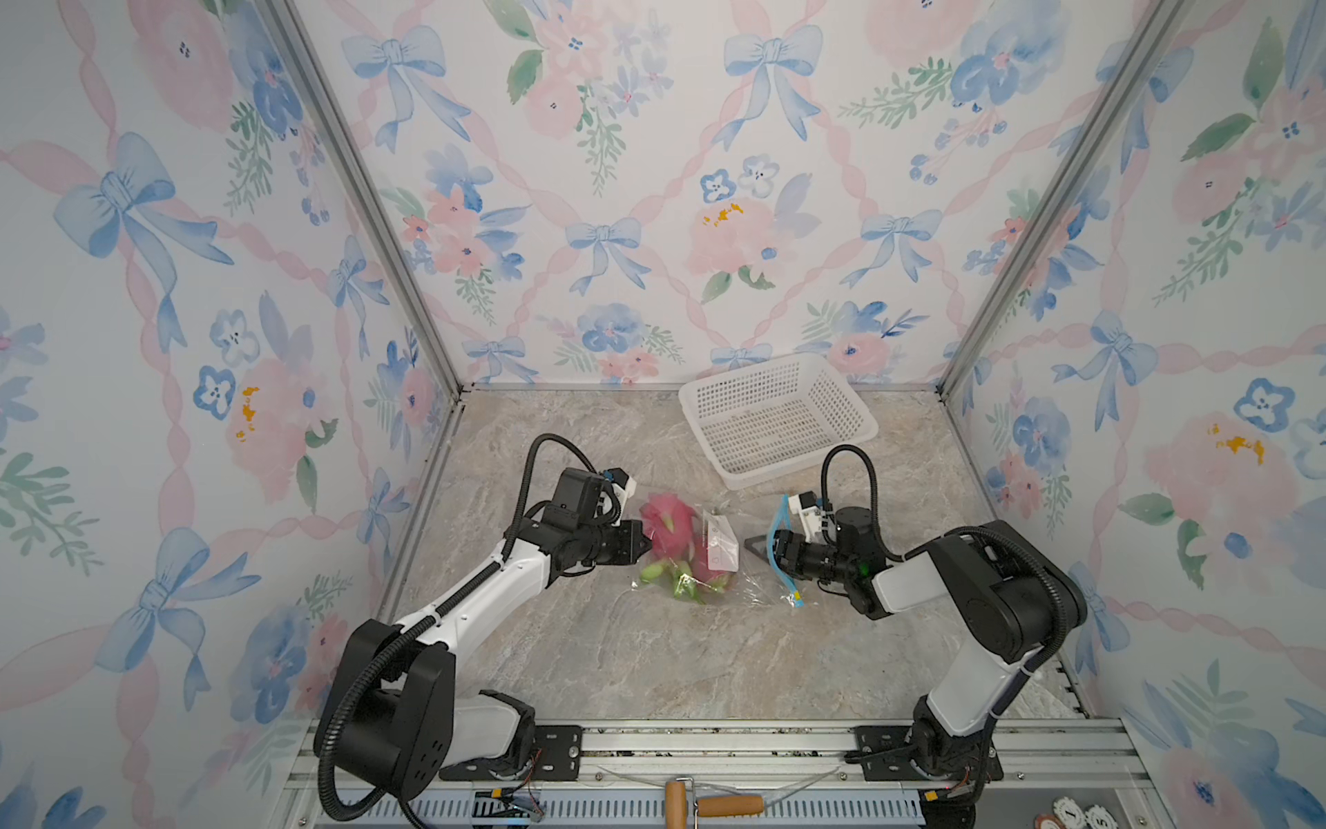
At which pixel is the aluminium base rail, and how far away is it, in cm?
(797, 774), 74.3 cm
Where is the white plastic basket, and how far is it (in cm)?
(767, 422), 115.6 cm
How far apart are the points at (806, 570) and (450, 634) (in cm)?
57.3
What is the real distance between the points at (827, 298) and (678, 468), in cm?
47.3
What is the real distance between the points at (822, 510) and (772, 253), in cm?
50.3
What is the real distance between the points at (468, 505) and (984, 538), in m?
0.879
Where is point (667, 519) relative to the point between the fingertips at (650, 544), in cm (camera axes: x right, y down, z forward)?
2.7, -3.9, 2.2
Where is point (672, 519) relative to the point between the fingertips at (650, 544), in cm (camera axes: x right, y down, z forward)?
3.6, -3.7, 3.0
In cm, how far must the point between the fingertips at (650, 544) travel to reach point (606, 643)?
18.0
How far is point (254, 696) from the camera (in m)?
0.667
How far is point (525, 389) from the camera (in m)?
1.226
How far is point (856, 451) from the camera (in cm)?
79.9
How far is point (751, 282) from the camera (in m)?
1.050
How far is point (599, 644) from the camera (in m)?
0.856
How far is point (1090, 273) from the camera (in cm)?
84.5
